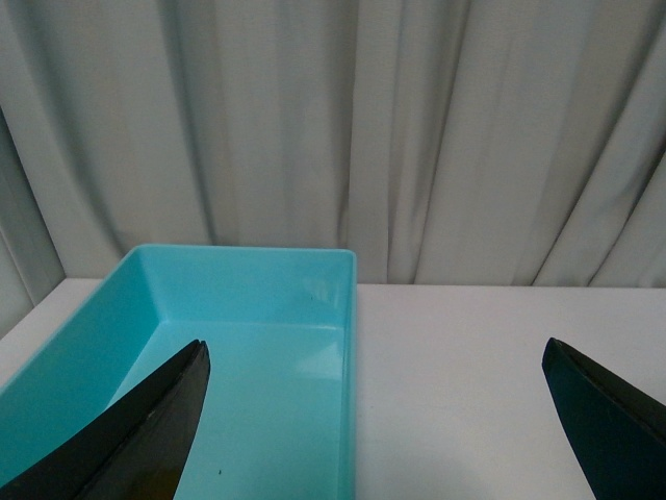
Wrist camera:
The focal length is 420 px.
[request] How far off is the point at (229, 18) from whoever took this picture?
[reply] Approx. 37.3 centimetres.
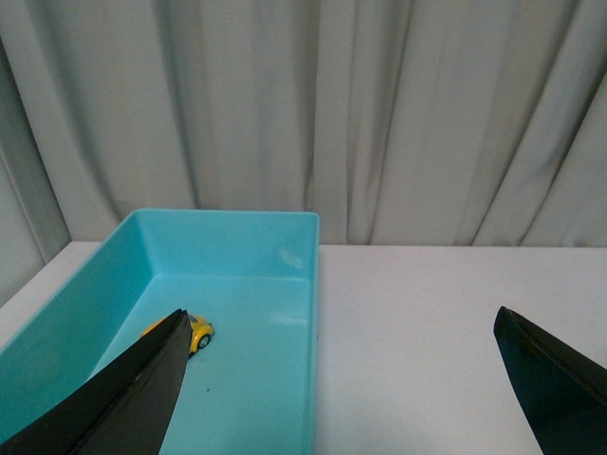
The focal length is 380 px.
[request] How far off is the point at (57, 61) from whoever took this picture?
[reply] Approx. 42.2 centimetres.
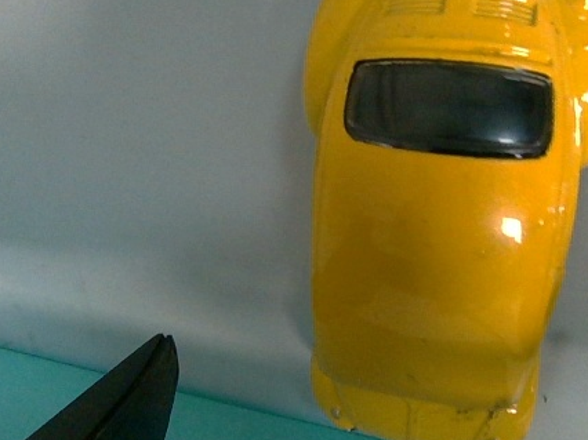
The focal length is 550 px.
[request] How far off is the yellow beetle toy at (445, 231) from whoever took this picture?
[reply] Approx. 7.0 centimetres.
